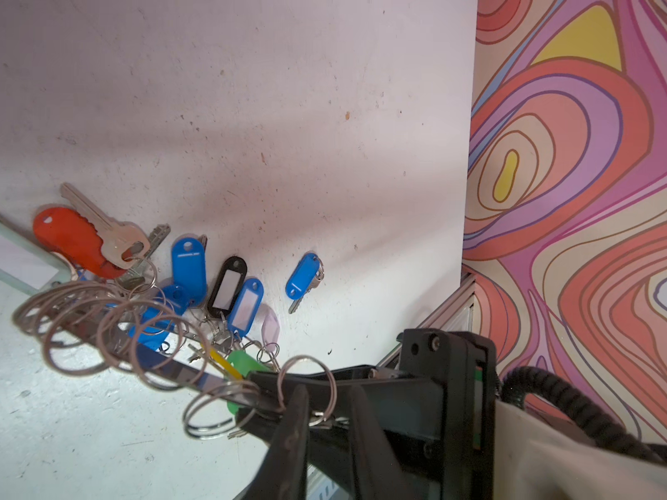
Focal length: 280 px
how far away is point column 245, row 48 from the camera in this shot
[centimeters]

20.7 centimeters.

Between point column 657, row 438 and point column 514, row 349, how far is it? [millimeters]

228 millimeters.

